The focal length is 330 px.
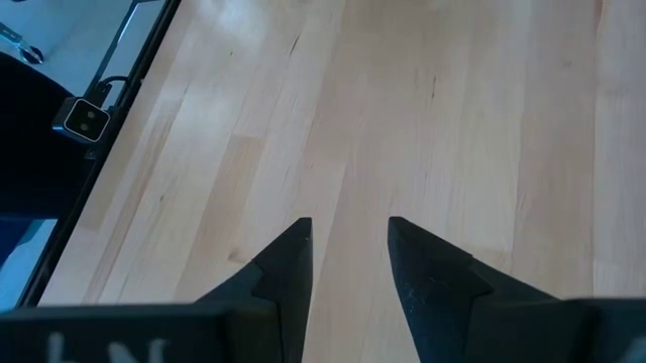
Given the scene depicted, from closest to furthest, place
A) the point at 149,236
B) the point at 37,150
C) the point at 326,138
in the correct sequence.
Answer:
1. the point at 326,138
2. the point at 149,236
3. the point at 37,150

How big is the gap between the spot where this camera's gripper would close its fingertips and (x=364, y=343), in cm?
17.8

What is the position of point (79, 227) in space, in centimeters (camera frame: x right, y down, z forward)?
(-29.7, 5.8, 40.1)

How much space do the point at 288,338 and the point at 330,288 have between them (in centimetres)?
21.4

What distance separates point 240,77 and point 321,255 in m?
0.243

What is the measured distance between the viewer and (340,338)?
0.843ft

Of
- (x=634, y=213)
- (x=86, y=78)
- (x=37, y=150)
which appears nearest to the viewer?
(x=634, y=213)

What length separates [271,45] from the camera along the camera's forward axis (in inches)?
15.82

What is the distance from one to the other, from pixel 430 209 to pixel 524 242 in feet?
0.230

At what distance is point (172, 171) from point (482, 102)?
0.334 metres

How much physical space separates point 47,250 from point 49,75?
240.9cm

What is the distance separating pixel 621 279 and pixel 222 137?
0.366 meters

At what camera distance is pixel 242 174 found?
0.345 m

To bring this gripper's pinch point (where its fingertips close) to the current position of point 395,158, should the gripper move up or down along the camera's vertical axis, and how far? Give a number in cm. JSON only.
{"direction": "up", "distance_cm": 3.8}

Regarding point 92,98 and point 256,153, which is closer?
point 256,153

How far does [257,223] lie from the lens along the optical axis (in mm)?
319

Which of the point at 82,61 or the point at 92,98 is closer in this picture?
the point at 92,98

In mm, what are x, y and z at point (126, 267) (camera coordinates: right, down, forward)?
(-209, 95, 353)

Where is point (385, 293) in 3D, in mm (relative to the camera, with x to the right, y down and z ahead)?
(51, 89, 258)

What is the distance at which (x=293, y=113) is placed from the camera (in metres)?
0.353

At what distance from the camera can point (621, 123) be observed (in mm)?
245

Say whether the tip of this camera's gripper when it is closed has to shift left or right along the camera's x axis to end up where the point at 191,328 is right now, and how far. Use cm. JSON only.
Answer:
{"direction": "left", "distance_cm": 2.5}

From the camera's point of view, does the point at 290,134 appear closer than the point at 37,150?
Yes

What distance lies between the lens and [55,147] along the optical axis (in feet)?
1.408

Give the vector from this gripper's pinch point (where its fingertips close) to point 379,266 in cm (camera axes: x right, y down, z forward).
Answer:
(3.7, 5.2, 15.8)

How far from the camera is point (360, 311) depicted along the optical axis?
25.9 cm

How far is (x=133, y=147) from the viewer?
42.0 centimetres
